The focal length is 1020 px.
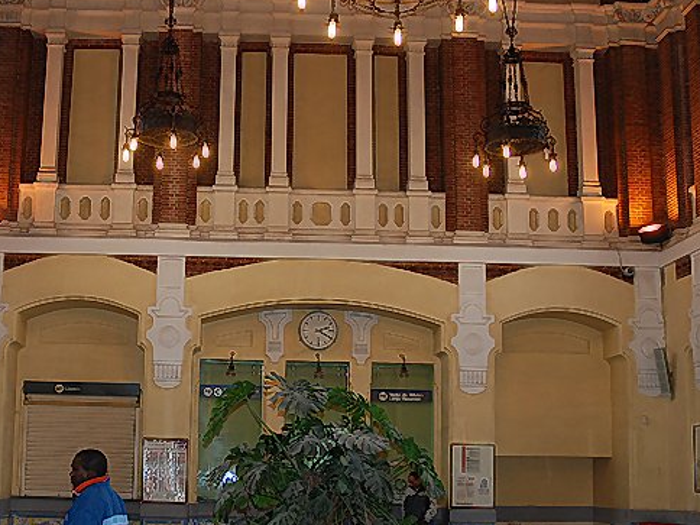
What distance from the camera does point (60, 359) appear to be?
1588 cm

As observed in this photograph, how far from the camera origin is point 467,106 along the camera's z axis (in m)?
16.4

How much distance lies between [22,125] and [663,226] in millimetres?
9856

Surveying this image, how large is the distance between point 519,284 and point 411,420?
2.69 m

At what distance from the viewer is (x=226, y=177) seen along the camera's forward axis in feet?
51.8

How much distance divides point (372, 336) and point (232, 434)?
8.91 ft

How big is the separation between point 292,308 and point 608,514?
5.92m

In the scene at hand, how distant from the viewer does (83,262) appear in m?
15.3

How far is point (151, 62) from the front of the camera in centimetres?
1625

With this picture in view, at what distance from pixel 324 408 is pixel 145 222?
8988 millimetres

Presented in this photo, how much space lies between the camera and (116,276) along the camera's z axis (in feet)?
50.0

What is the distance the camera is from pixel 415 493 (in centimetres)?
1295

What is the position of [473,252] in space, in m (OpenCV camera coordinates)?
(1.86, -0.14, 15.96)

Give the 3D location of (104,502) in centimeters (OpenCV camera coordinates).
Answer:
(-137, 134, 555)

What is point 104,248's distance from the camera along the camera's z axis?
50.4 feet

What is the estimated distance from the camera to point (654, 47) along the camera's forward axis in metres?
17.0

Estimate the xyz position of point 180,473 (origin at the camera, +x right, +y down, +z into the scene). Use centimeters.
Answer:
(-249, 310, 1470)

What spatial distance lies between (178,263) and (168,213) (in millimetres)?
785
